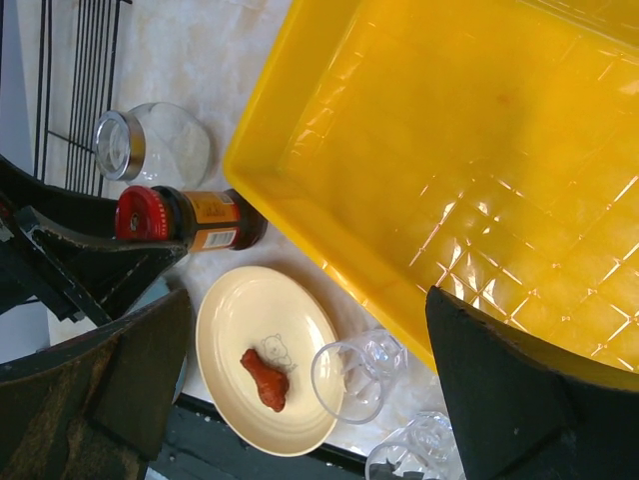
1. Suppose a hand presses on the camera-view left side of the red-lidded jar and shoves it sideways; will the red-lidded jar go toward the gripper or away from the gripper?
toward the gripper
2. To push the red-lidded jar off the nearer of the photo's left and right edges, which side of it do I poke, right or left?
right
